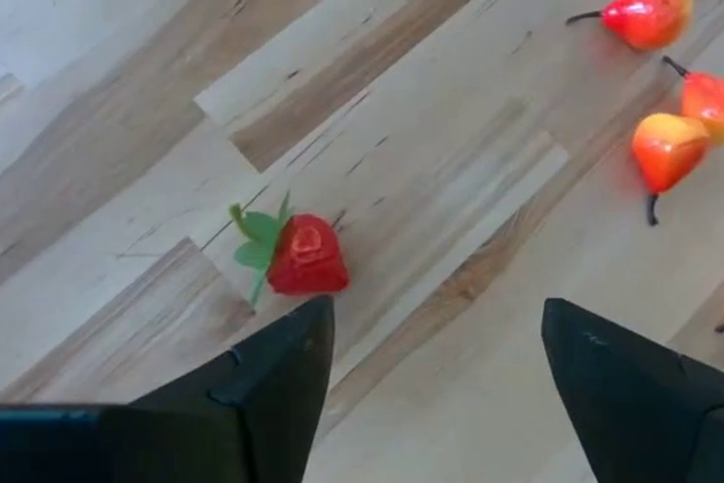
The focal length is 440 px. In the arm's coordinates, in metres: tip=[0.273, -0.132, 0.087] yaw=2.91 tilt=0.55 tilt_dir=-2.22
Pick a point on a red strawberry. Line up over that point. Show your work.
Red strawberry: at (306, 255)
Where the gripper would land: (378, 316)
Offset right in the image ≈ -0.032 m
Offset up in the image ≈ 0.021 m
Image right, in the arm's axes = (cos(yaw), sin(yaw)) = (cos(2.91), sin(2.91)) = (-0.973, 0.230)
Image up, in the arm's axes = (-sin(yaw), cos(yaw)) = (-0.230, -0.973)
Move = offset right × image right + offset up × image up = -0.032 × (-0.973, 0.230) + 0.021 × (-0.230, -0.973) = (0.026, -0.028) m
New position = tip + move = (0.273, -0.132) + (0.026, -0.028) = (0.299, -0.160) m
Length of the move = √(0.026² + (-0.028)²) = 0.038 m
Lined up to begin with (within 0.02 m)? 0.038 ≥ 0.02, so no
